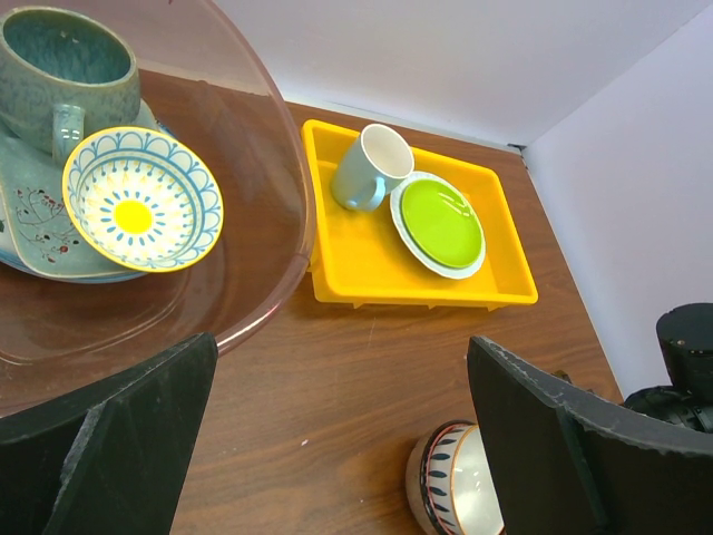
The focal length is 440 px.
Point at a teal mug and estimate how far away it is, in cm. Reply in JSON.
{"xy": [377, 161], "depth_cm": 56.5}
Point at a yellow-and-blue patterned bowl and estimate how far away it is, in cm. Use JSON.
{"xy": [142, 197], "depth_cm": 38.2}
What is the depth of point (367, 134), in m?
0.550
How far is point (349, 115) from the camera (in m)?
0.714
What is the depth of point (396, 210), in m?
0.615
